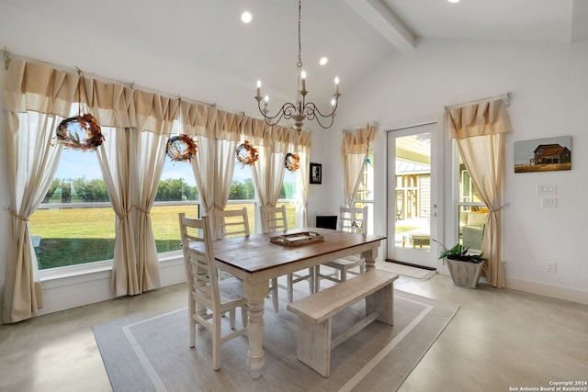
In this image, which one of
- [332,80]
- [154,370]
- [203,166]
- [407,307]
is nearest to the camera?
[154,370]

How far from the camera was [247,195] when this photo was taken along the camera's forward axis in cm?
427

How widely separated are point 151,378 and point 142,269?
1607mm

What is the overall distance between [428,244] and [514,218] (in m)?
1.14

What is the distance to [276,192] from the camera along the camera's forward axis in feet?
14.5

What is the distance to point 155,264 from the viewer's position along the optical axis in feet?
10.3

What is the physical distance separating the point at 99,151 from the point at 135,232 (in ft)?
3.17

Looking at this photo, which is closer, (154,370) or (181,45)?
(154,370)

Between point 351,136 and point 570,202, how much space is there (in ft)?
9.90

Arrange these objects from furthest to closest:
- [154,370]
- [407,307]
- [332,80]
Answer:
[332,80] → [407,307] → [154,370]

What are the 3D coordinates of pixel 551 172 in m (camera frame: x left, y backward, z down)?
(-2.93, -2.97, -0.27)

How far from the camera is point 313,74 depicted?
13.9ft

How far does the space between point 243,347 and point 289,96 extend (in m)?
3.89

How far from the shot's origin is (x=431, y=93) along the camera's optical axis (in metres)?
3.88

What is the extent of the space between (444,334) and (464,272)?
4.48 ft

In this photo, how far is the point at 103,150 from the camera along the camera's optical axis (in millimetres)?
2783

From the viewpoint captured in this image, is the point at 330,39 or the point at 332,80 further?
the point at 332,80

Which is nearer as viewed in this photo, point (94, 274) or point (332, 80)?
point (94, 274)

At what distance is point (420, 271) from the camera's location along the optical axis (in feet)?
12.8

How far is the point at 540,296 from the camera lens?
299cm

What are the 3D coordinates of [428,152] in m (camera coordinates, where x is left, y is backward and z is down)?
(-2.08, -4.04, -0.67)

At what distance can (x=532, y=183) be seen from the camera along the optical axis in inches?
121

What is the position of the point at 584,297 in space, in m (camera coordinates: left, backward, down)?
(-3.09, -2.77, 1.08)
